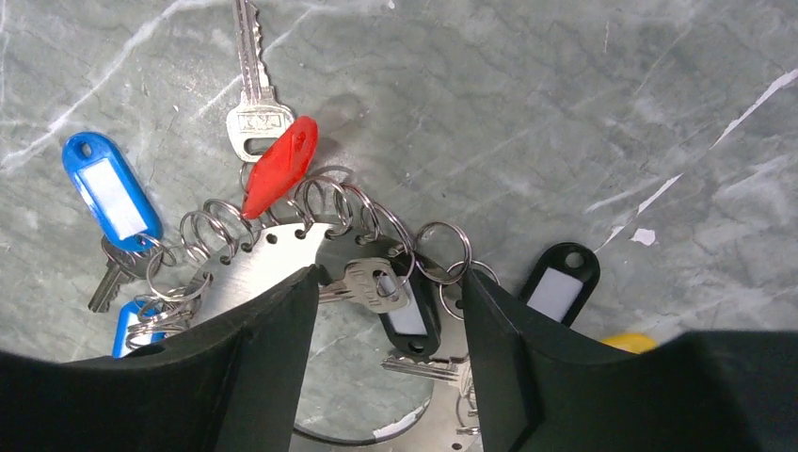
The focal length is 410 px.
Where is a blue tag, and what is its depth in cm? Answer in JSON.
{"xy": [95, 165], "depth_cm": 15.3}
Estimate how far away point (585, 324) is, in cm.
15.6
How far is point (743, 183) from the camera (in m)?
0.131
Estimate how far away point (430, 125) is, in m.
0.136
